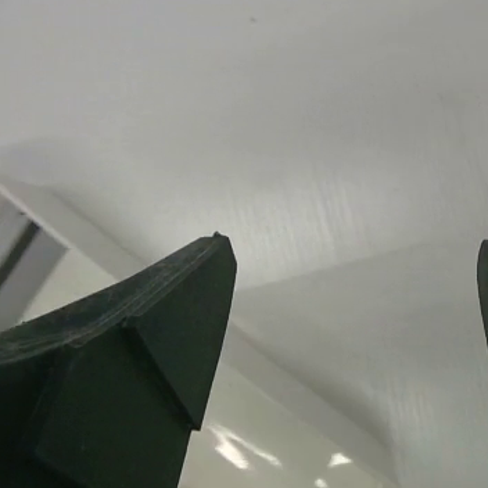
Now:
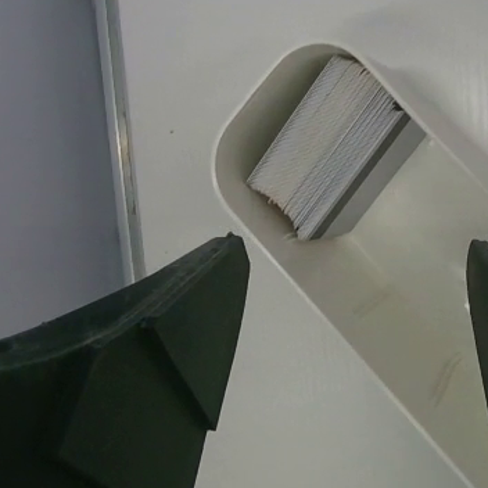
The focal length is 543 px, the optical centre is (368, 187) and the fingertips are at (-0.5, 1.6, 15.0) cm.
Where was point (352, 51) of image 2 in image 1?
out of view
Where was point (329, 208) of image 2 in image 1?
out of view
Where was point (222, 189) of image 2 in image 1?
out of view
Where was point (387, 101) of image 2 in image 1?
[13, 217]
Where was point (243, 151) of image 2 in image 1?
out of view
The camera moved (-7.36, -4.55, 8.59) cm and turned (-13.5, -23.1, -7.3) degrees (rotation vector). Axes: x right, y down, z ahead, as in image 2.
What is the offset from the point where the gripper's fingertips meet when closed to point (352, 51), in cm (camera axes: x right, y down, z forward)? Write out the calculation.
Same point in image 1: out of view, so can't triangulate
Estimated depth ≈ 24.8 cm
Right of the camera = (x - centre x) × depth / focal length = (352 - 368) × 24.8 / 543 = -0.7 cm
Down from the camera = (y - centre y) × depth / focal length = (51 - 187) × 24.8 / 543 = -6.2 cm
Offset = (right, down, depth) - fingertips = (-0.7, -6.2, 24.8) - (-0.5, 1.6, 15.0) = (-0.2, -7.8, 9.8) cm
If I closed now, would that point be between the fingertips? no
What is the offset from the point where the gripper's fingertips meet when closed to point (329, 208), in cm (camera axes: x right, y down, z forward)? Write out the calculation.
Same point in image 1: out of view, so can't triangulate
Estimated depth ≈ 28.1 cm
Right of the camera = (x - centre x) × depth / focal length = (329 - 368) × 28.1 / 543 = -2.0 cm
Down from the camera = (y - centre y) × depth / focal length = (208 - 187) × 28.1 / 543 = 1.1 cm
Offset = (right, down, depth) - fingertips = (-2.0, 1.1, 28.1) - (-0.5, 1.6, 15.0) = (-1.5, -0.5, 13.1) cm
If I closed now, would that point be between the fingertips? no
